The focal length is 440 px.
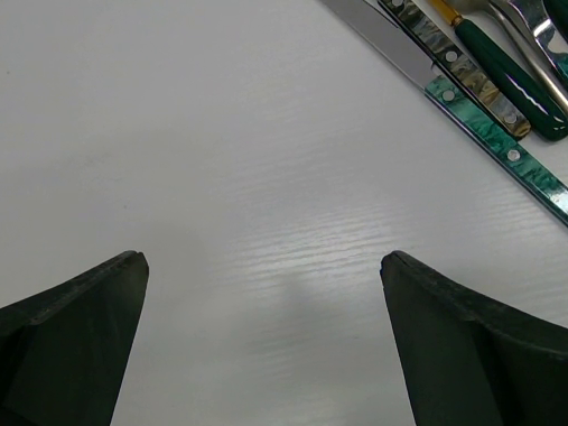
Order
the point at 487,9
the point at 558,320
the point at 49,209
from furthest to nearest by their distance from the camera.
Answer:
the point at 49,209
the point at 487,9
the point at 558,320

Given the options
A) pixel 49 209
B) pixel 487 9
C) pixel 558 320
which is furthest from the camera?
pixel 49 209

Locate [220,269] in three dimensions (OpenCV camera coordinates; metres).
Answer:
(-0.038, 0.033, 0.259)

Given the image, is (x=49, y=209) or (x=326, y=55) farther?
(x=49, y=209)

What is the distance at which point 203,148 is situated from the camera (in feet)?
0.892

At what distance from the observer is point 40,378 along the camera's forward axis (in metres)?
0.085

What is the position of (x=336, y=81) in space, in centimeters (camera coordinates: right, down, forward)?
(3.1, -7.7, 25.7)

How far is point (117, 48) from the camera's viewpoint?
29.7 centimetres

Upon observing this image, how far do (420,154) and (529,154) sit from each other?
53mm

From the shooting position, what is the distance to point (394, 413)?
0.740 ft

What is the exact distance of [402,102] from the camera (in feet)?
0.809

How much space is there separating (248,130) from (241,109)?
0.048 feet

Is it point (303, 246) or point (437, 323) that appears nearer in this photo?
point (437, 323)

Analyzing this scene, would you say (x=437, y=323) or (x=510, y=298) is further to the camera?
(x=510, y=298)

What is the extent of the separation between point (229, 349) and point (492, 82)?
20.5 cm

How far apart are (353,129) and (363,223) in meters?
0.054

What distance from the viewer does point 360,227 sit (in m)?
0.243

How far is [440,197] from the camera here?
9.25 inches

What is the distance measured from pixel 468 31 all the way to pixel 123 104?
216mm

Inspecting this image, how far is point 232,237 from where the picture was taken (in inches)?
10.22

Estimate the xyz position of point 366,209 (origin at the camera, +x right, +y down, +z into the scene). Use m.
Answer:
(0.046, -0.002, 0.243)

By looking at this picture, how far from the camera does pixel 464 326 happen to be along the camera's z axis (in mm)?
84

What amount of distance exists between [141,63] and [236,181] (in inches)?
4.28
